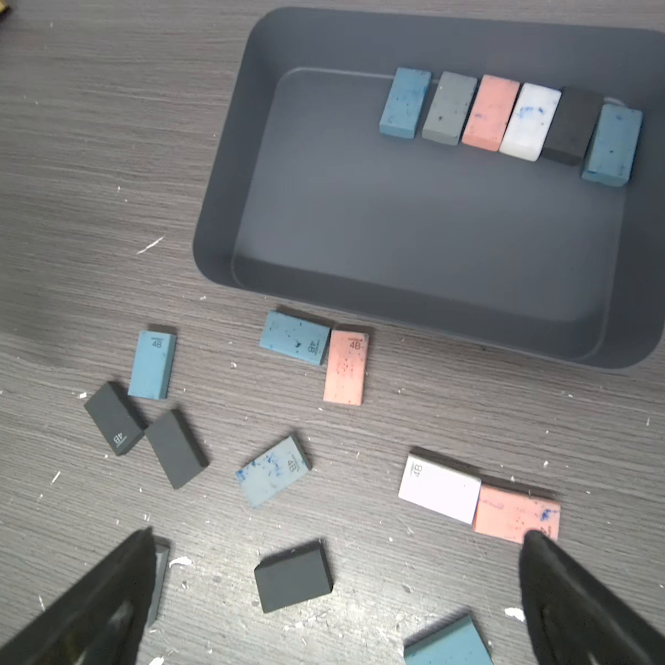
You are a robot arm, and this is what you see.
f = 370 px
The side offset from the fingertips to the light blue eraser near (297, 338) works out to 0.035 m left.
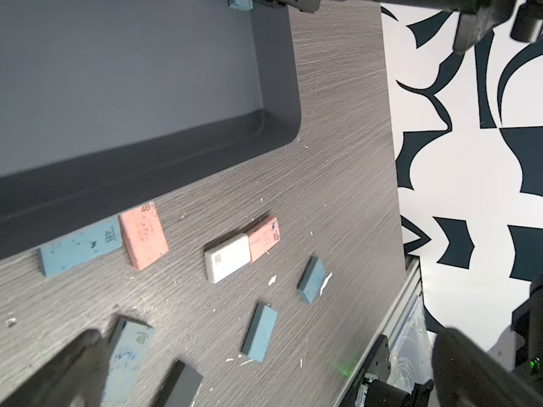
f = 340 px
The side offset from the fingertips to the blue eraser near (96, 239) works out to 0.101 m left.
